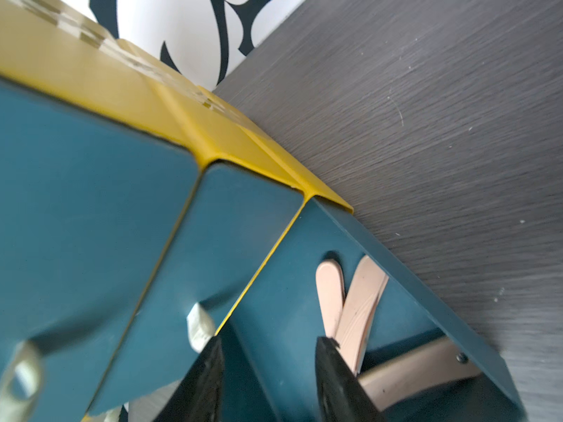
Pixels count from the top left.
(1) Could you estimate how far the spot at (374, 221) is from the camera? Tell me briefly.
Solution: The camera depth at the spot at (374, 221) is 19.6 cm.
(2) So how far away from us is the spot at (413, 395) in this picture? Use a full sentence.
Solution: Looking through the camera, the spot at (413, 395) is about 15.7 cm away.
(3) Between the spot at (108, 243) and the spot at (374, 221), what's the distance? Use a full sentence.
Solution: A string stretched from the spot at (108, 243) to the spot at (374, 221) would measure 17.9 cm.
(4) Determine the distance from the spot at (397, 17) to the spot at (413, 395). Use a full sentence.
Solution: Measured in 3D, the distance from the spot at (397, 17) to the spot at (413, 395) is 27.5 cm.
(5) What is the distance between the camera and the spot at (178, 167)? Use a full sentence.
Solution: The image puts the spot at (178, 167) at a depth of 7.8 cm.
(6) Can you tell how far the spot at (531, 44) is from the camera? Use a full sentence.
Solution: In camera coordinates, the spot at (531, 44) has a depth of 15.0 cm.
